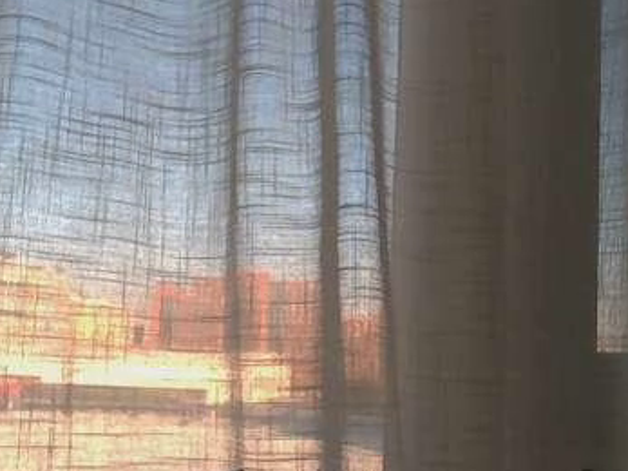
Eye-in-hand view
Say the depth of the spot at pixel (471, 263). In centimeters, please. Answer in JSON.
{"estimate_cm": 89.2}

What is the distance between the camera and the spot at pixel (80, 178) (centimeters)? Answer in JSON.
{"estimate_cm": 98.1}

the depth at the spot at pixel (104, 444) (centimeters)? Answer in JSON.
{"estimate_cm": 90.7}

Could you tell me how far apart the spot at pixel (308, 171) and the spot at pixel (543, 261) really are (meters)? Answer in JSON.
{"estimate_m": 0.321}

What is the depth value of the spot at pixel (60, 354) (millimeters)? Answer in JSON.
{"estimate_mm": 929}

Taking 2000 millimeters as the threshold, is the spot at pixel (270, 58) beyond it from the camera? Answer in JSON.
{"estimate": false}

